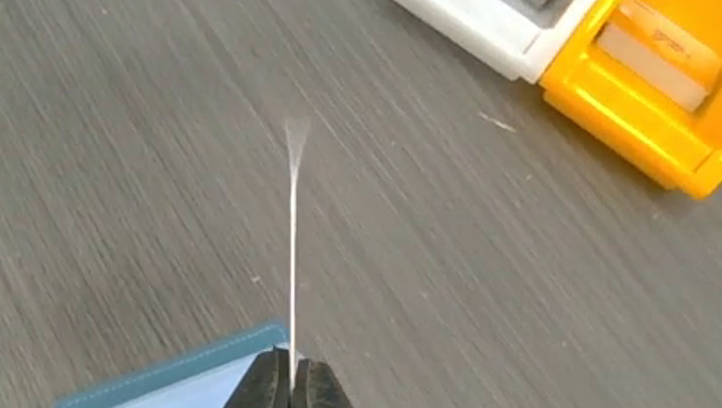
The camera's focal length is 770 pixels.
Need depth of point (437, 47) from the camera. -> Measured from the camera, point (437, 47) is 50.1 cm away.
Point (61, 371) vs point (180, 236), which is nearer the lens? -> Depth-wise, of point (61, 371) and point (180, 236), the nearer is point (61, 371).
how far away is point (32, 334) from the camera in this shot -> Point (32, 334) sits 29.1 cm from the camera.
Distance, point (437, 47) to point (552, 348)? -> The distance from point (437, 47) to point (552, 348) is 21.0 cm.
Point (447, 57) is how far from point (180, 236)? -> Measured in 3D, the distance from point (180, 236) to point (447, 57) is 23.1 cm.
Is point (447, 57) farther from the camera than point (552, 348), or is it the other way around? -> Comparing point (552, 348) and point (447, 57), the more distant object is point (447, 57).
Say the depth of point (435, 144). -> From the viewpoint of this photo, point (435, 144) is 44.7 cm away.
